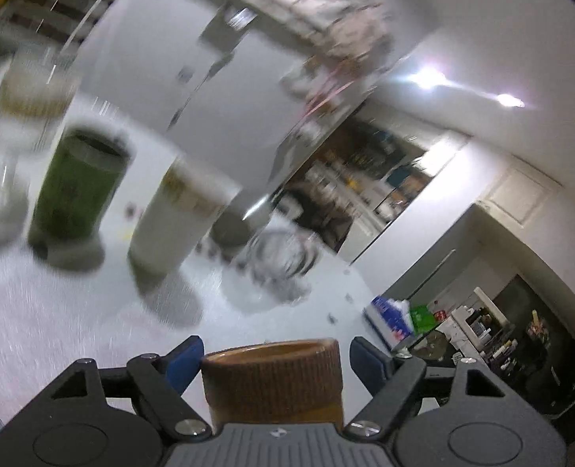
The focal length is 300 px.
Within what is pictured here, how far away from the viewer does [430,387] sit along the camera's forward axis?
0.082 meters

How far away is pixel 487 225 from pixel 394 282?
789 mm

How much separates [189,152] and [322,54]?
2.325 ft

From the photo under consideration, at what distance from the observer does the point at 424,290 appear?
1995 millimetres

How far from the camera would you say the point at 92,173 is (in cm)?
19.0

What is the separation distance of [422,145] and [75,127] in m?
2.686

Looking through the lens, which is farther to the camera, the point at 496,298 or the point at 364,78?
the point at 496,298

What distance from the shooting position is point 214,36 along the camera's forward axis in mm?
961

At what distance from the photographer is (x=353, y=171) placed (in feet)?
11.711

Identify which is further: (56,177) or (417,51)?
(417,51)

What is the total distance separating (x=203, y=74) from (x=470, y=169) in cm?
181.5

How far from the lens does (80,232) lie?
0.706 feet

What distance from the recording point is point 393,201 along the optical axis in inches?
98.51

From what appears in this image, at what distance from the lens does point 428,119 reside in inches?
94.82

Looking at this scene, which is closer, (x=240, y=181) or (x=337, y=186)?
(x=240, y=181)

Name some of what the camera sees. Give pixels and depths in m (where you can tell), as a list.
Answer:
- green cup (76, 193): 0.191 m
- stemmed glass (13, 142)
- white cup (183, 221): 0.240 m

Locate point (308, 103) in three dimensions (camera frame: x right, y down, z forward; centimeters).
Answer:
(9.3, -57.8, 121.1)

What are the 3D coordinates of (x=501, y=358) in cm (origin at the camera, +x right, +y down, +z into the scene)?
(119.1, 63.4, 119.9)
